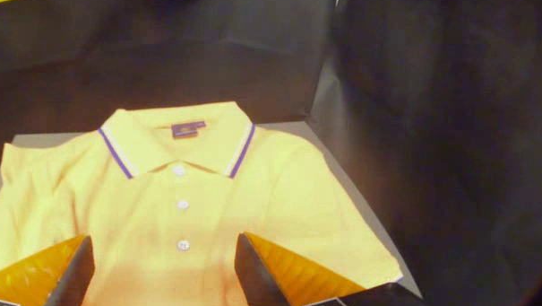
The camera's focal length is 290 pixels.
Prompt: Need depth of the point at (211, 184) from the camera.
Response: It's about 22.4 centimetres away.

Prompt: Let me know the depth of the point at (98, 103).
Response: 56.9 centimetres from the camera.

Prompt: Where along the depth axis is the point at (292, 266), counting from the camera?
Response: Around 12.3 centimetres.

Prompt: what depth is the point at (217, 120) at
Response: Around 29.5 centimetres.

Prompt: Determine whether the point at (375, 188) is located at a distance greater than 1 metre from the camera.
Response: no

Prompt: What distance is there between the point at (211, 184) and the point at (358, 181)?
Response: 51.8 centimetres or so.

